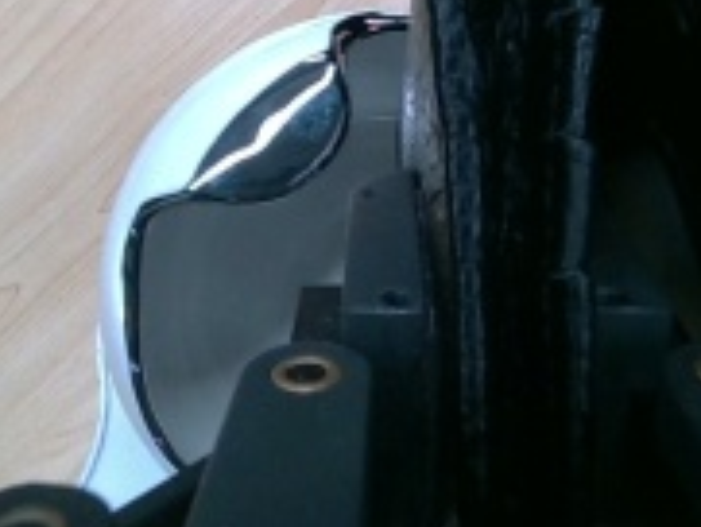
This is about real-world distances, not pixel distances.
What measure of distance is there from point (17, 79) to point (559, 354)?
297mm

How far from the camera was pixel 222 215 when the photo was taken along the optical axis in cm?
17.8

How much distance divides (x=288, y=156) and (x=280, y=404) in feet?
0.362

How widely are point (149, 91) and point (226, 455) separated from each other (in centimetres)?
27.0

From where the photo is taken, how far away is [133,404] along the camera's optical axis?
0.186 meters

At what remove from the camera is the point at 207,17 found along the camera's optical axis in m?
0.323

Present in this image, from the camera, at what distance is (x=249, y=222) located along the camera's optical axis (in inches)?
7.05

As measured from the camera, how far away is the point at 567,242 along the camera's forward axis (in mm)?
80

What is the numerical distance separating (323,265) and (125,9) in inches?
7.64

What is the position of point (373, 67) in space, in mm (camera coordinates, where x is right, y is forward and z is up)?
(5, 186, 44)

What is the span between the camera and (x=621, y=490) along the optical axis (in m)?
0.081

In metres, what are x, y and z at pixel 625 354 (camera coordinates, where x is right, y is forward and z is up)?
(0.026, 0.080, -0.009)

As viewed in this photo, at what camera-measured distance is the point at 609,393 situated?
0.080 metres

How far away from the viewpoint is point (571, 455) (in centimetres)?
7.8

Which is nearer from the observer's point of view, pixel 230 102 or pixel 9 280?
pixel 230 102

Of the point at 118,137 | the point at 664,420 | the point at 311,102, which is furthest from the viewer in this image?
the point at 118,137

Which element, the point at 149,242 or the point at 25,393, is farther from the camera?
the point at 25,393
